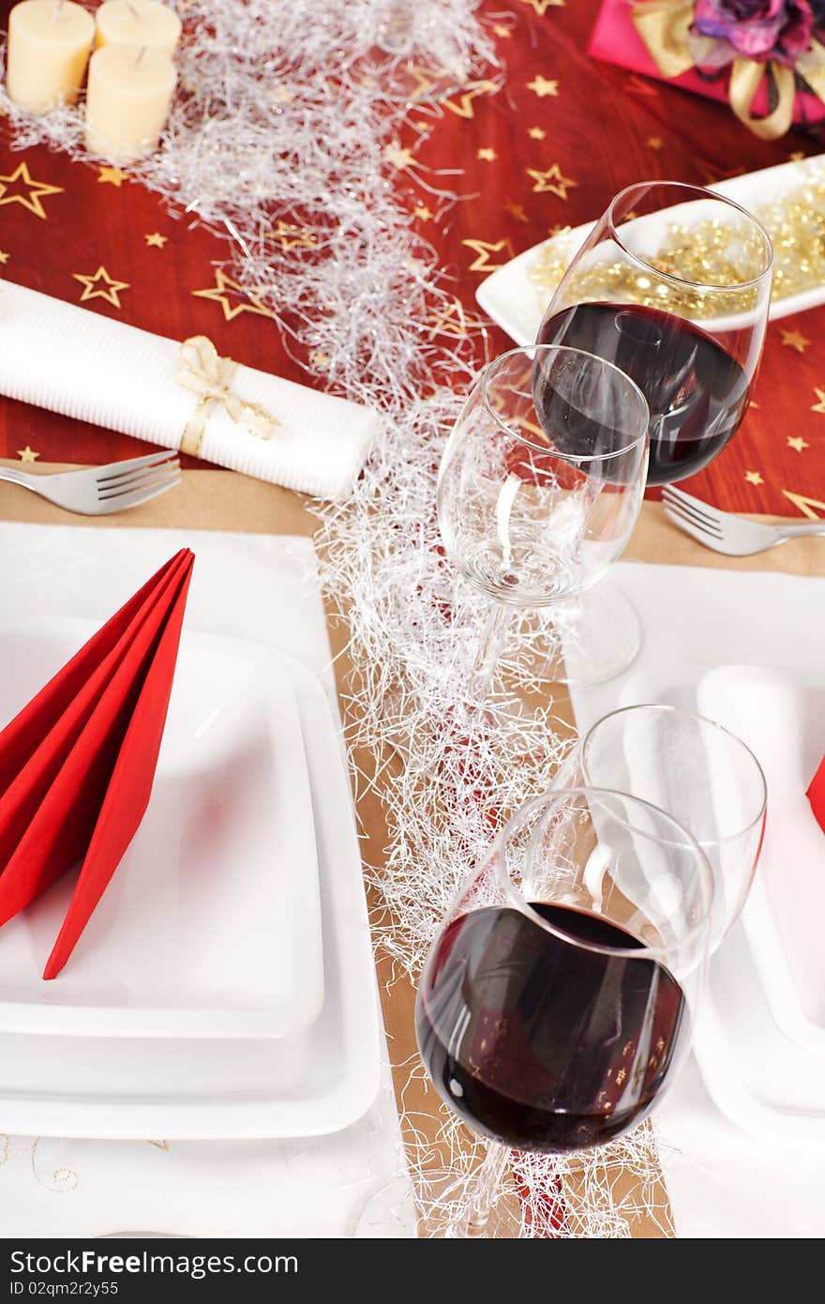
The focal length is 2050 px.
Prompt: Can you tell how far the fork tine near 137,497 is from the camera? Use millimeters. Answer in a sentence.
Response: From the viewpoint of this photo, the fork tine near 137,497 is 905mm away.

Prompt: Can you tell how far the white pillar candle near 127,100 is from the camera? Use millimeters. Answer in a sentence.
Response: From the viewpoint of this photo, the white pillar candle near 127,100 is 1062mm away.

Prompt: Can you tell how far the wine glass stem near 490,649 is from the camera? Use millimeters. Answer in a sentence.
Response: From the viewpoint of this photo, the wine glass stem near 490,649 is 867mm away.

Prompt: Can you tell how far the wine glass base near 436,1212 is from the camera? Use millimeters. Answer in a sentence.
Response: From the viewpoint of this photo, the wine glass base near 436,1212 is 720mm away.

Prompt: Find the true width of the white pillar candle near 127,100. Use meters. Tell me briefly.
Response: In reality, the white pillar candle near 127,100 is 0.044m wide.

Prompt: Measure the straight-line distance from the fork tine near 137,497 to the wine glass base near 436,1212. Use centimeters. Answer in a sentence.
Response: The wine glass base near 436,1212 lies at a distance from the fork tine near 137,497 of about 34.8cm.

